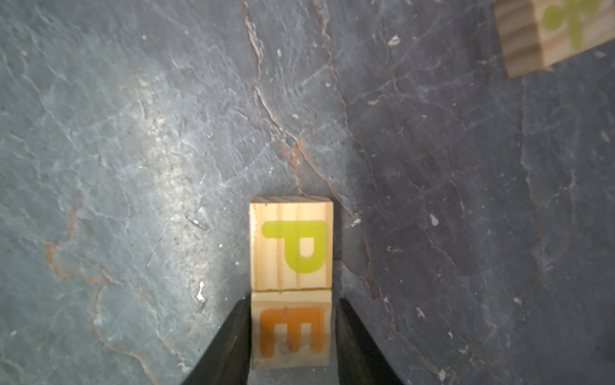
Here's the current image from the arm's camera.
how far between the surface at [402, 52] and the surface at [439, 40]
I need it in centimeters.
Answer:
1.6 centimeters
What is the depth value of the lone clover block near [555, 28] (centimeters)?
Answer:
8.8 centimeters
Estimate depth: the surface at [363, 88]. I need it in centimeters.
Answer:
9.4 centimeters
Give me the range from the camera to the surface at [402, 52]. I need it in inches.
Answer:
3.7 inches
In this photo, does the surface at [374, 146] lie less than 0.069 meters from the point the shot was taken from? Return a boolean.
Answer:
false
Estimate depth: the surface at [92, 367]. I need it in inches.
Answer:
3.7 inches
